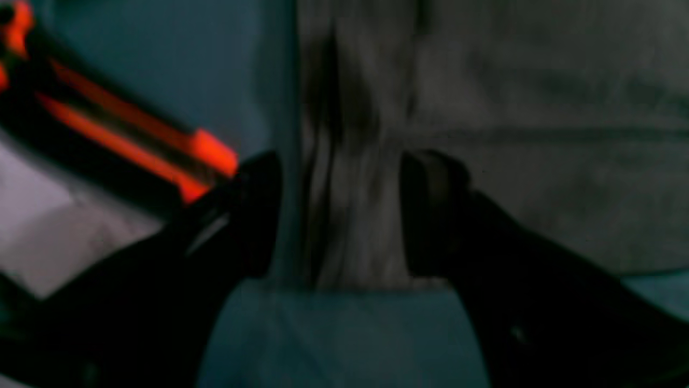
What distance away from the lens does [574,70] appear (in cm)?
17.5

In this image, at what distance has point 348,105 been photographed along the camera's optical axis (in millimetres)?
155

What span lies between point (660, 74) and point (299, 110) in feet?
0.759

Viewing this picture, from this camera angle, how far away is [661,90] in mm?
185

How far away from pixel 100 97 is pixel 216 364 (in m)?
0.135

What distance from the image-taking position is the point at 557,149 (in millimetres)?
174

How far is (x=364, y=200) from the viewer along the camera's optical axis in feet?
0.508

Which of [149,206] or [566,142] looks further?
[566,142]

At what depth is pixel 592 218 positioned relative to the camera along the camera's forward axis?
0.177 meters

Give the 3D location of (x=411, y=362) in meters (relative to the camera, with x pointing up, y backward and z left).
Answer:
(-0.092, -0.161, -0.034)

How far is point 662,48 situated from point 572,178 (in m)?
0.109

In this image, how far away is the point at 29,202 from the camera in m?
0.113

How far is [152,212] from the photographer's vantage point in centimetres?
13.2

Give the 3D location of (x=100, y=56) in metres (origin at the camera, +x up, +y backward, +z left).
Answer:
(0.067, -0.138, 0.119)

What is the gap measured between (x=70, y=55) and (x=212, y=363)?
0.518ft

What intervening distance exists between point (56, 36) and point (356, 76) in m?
0.140

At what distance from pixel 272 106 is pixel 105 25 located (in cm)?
8.7

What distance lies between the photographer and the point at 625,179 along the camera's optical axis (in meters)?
0.181

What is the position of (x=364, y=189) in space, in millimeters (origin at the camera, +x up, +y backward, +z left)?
(4, -155, -7)

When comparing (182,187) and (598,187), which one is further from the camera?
(598,187)

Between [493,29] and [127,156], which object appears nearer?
[127,156]
